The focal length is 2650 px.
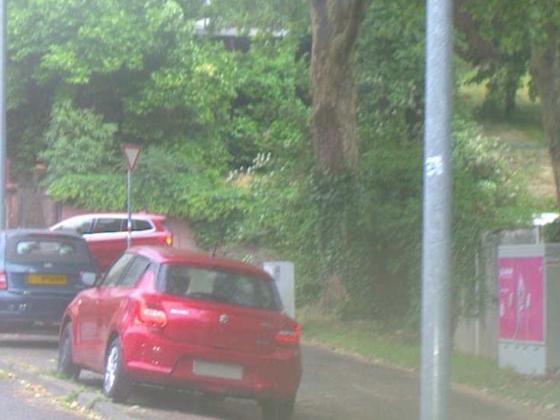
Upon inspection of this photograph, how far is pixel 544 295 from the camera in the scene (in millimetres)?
32908

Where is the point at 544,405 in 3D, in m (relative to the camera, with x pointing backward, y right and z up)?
(-28.16, 2.79, -2.05)

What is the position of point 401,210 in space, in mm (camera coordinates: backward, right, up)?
(-40480, 1835, 3)

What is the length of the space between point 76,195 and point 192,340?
4670 centimetres

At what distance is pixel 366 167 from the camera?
40.1 m

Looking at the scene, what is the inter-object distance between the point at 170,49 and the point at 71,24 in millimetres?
2780

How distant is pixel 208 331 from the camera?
938 inches

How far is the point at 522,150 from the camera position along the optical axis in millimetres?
72921

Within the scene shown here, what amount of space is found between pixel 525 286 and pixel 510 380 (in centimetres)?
292

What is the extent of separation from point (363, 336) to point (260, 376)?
1485cm

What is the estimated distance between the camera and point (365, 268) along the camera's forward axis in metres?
39.9

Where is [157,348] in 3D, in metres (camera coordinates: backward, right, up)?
(-23.77, -1.10, -1.24)

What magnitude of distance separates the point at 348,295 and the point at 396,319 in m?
0.83

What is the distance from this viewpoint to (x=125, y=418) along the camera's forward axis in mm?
22572

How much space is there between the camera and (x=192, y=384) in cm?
2384

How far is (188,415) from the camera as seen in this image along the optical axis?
24.1 meters

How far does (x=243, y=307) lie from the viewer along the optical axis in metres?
24.0

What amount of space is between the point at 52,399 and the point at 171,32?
47987 millimetres
